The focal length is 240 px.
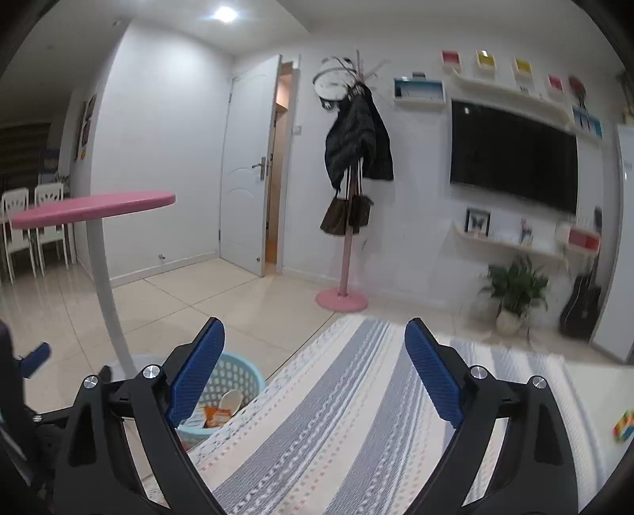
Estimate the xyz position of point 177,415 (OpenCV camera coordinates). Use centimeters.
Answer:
(-4.5, 5.1, 5.7)

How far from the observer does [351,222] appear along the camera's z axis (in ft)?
5.041

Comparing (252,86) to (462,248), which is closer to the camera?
(462,248)

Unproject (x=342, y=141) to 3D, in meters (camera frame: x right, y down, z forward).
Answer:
(0.144, -0.661, 1.290)

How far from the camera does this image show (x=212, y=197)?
90.54 inches

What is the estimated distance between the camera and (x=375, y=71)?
146.4 cm

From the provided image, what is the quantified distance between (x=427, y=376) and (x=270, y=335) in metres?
1.256

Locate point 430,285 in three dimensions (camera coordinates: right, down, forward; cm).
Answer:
(81.8, 20.7, 164.0)

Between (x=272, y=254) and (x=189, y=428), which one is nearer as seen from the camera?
(x=189, y=428)

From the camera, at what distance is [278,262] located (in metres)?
2.185

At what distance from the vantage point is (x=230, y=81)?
2.001 m

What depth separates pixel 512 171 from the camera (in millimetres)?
1156

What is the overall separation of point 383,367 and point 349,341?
113 millimetres

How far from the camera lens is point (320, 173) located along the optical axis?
1.846 meters

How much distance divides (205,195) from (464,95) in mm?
2449

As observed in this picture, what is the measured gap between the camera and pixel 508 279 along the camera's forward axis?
3.881 feet

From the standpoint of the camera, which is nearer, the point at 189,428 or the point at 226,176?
the point at 189,428

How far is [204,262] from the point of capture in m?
2.324

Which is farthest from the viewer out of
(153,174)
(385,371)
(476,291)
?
(153,174)

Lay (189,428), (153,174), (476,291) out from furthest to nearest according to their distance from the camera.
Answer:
1. (153,174)
2. (476,291)
3. (189,428)

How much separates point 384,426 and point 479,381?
1.158ft

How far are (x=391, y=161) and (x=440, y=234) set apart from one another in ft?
1.978

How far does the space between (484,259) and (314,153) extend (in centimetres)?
151.6
